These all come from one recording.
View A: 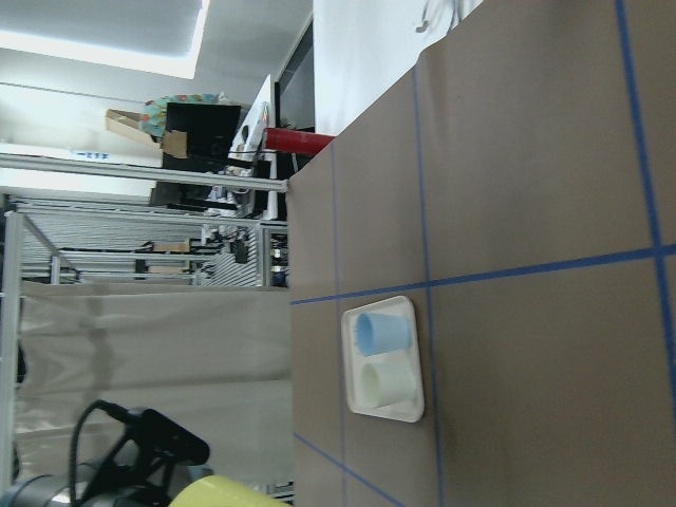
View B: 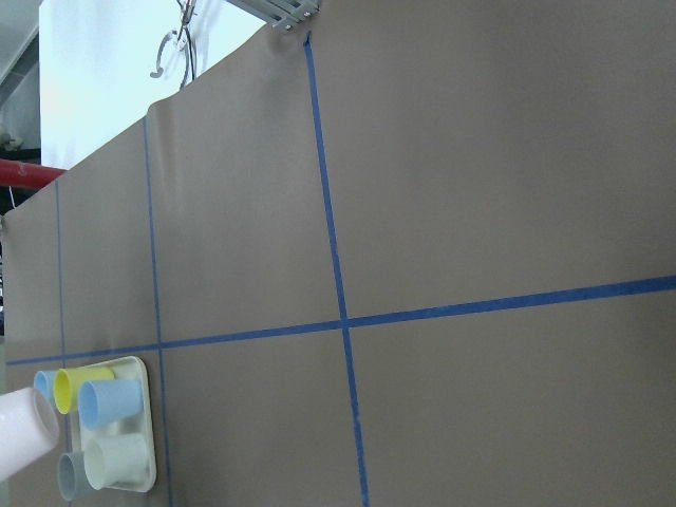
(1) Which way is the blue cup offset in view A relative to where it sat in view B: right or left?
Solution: Right.
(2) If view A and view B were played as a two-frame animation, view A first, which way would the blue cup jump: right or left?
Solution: Left.
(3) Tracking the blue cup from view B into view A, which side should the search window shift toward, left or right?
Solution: Right.
